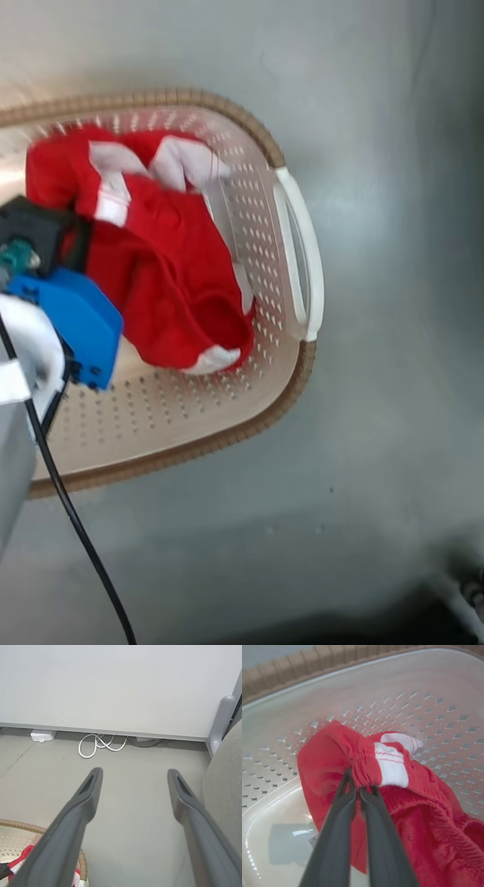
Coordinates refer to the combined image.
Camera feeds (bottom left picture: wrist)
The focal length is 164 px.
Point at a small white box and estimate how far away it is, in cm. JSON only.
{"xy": [42, 734], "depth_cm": 71.7}
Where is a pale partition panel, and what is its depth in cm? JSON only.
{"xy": [97, 685], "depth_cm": 53.7}
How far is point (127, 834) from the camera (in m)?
0.437
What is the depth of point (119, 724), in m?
0.631
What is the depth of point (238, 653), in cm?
42.4
